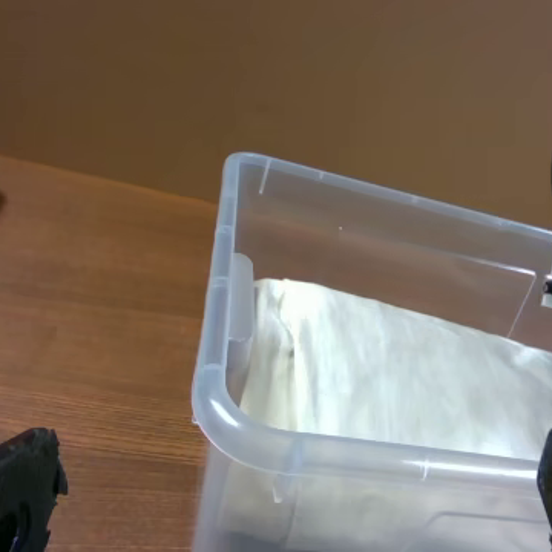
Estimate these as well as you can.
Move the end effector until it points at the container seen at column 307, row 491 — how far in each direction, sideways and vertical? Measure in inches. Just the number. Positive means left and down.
(-0.1, 2.8)

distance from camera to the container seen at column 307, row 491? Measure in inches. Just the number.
6.9

